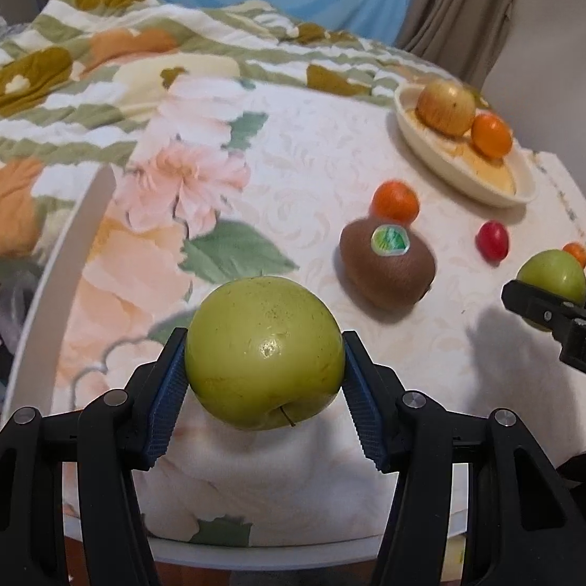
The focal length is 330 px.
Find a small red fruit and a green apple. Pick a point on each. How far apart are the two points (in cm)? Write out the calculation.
Small red fruit: pixel (493, 238), depth ≈ 22.3 cm
Green apple: pixel (263, 343), depth ≈ 9.2 cm
Gap across the image ≈ 19.3 cm
Depth gap = 22.3 - 9.2 = 13.1 cm
Distance = sqrt(gap across the image^2 + depth gap^2) = sqrt(19.3^2 + 13.1^2) = 23.3 cm
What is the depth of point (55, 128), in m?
0.523
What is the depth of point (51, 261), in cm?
13.1
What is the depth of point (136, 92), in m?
0.576
